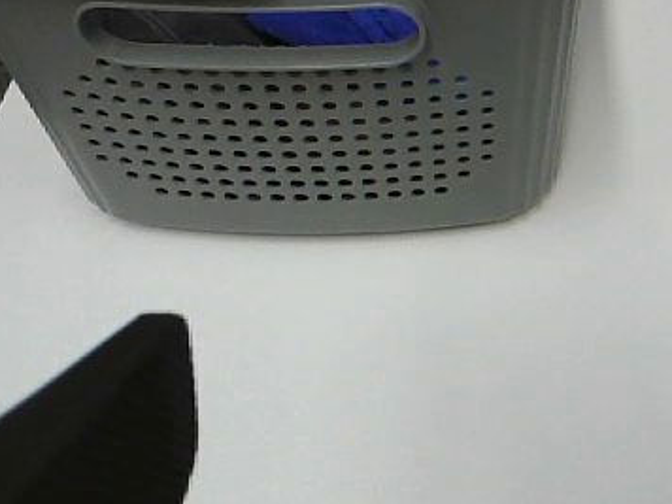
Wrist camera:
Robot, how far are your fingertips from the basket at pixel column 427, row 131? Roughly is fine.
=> 25cm
